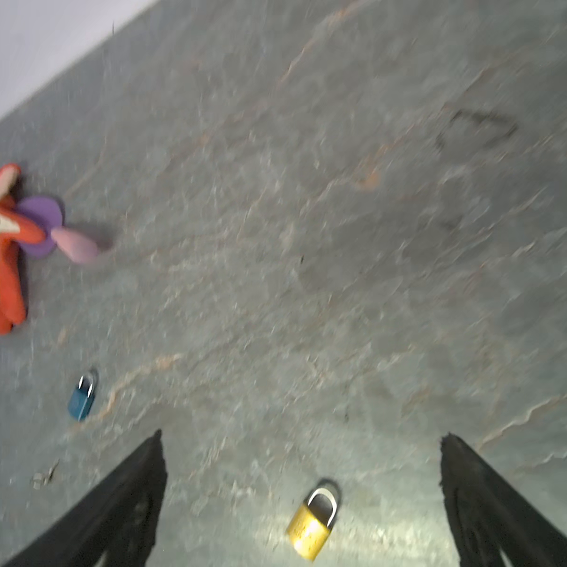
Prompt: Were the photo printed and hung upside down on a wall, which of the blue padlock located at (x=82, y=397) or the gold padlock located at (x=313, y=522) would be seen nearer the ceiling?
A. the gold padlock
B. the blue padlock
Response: A

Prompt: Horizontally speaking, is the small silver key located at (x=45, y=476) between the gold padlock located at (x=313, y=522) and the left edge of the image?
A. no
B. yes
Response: B

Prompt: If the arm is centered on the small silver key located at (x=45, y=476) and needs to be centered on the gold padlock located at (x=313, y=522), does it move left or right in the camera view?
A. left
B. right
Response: B

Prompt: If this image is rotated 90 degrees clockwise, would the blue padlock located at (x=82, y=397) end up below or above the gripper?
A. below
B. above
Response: B

